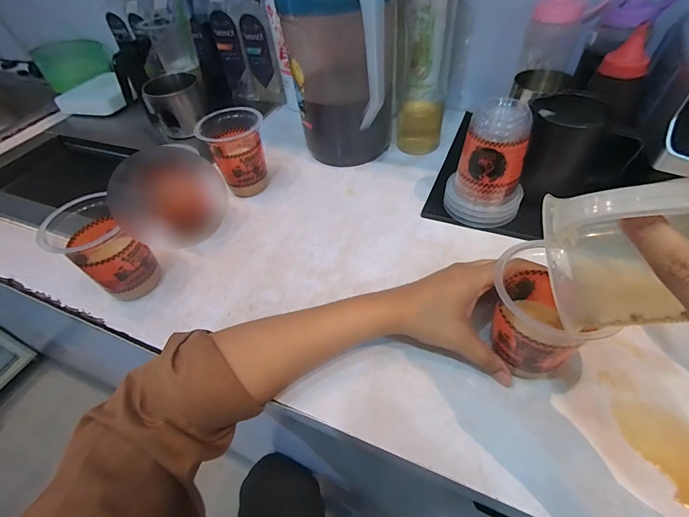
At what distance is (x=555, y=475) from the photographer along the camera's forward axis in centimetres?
27.4

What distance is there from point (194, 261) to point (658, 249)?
448mm

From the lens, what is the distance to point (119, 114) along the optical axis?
0.760 meters

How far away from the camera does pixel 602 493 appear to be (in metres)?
0.266

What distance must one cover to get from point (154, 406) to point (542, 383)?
330 millimetres

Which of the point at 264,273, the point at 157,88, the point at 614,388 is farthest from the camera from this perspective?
the point at 157,88

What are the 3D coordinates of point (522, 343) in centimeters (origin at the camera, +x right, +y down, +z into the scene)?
(14.1, 6.8, 28.4)

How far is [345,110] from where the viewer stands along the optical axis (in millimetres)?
535

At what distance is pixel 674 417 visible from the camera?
294 mm

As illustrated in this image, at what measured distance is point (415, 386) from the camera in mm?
329

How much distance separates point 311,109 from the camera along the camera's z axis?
1.762 ft

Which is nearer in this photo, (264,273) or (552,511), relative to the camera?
(552,511)

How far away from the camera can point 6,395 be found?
1.344 metres

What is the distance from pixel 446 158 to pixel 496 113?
165 millimetres

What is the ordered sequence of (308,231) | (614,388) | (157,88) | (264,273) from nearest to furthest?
(614,388) < (264,273) < (308,231) < (157,88)

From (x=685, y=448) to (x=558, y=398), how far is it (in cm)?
9.0

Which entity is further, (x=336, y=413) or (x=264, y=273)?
(x=264, y=273)

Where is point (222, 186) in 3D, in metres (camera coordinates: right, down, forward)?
(-0.179, -0.105, 0.524)

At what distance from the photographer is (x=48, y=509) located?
23.5 cm

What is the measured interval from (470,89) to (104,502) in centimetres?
70.9

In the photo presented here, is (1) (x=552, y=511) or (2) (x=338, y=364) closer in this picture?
(1) (x=552, y=511)

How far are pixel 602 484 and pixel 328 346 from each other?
0.232 meters

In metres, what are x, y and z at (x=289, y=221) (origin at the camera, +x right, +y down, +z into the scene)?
(-0.075, -0.051, 0.493)
